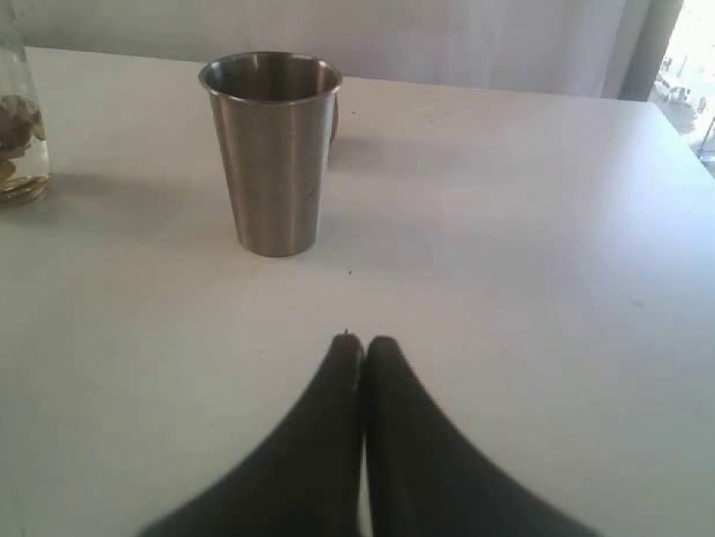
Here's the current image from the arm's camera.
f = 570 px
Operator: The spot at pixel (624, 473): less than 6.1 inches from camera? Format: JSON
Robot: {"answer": false}
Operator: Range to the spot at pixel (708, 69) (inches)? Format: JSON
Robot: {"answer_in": 55.0}
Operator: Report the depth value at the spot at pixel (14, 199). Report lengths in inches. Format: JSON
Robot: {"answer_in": 17.1}
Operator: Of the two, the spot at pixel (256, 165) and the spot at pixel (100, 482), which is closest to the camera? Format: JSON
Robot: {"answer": "spot at pixel (100, 482)"}
